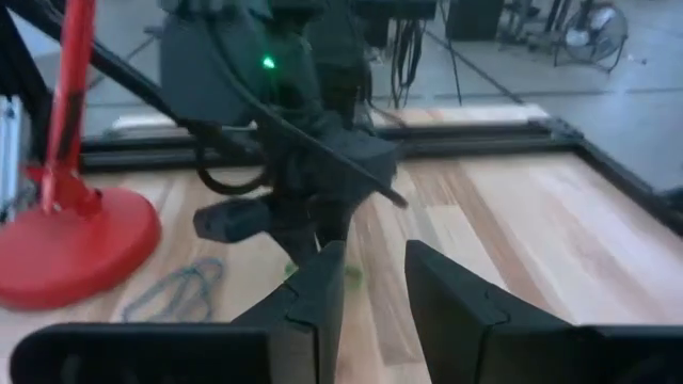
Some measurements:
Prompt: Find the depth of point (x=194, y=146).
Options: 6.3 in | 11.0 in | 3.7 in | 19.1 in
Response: 19.1 in

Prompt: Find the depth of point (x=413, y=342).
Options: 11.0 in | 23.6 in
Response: 11.0 in

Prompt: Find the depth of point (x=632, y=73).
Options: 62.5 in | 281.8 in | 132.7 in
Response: 132.7 in

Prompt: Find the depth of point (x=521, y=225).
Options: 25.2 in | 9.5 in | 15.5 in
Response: 15.5 in

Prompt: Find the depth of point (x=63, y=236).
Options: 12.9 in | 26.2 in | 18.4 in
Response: 12.9 in

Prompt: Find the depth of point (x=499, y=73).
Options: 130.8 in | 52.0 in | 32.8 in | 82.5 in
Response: 130.8 in

